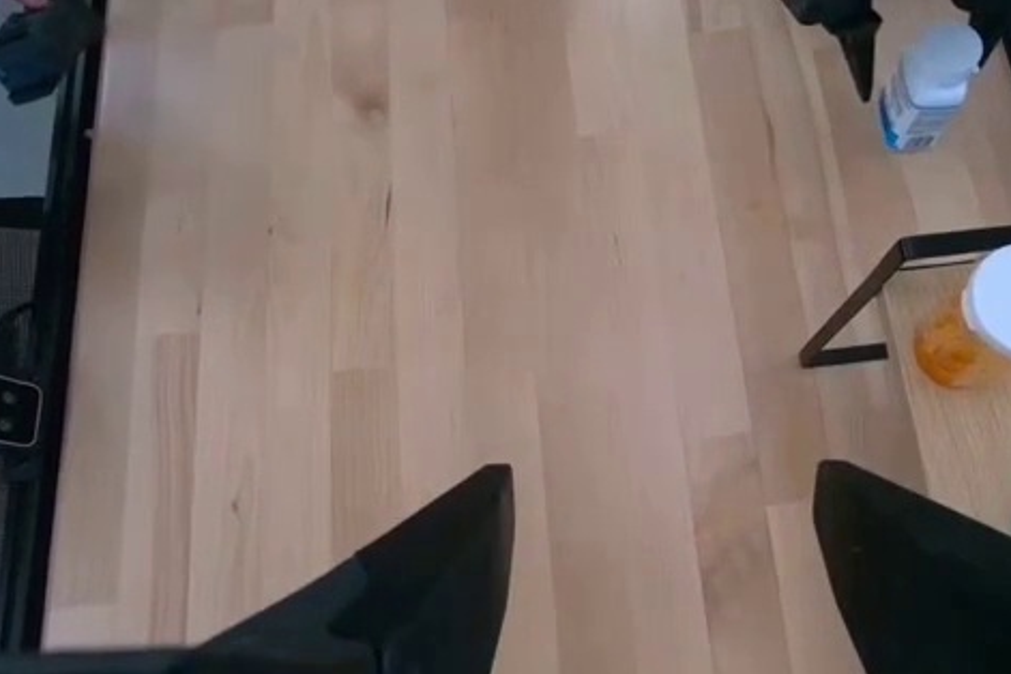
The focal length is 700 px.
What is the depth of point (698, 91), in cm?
53.2
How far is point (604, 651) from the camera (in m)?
0.432
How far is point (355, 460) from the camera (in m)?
0.468
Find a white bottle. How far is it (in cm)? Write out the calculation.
Pixel: (924, 91)
Endpoints: (897, 69), (960, 105)
Span in pixels = sqrt((960 - 897)**2 + (105 - 69)**2) = 73 px
Physical span ~ 4.8 cm
Depth = focal length * physical span / span in pixels = 700 * 4.8 / 73 = 46.0 cm
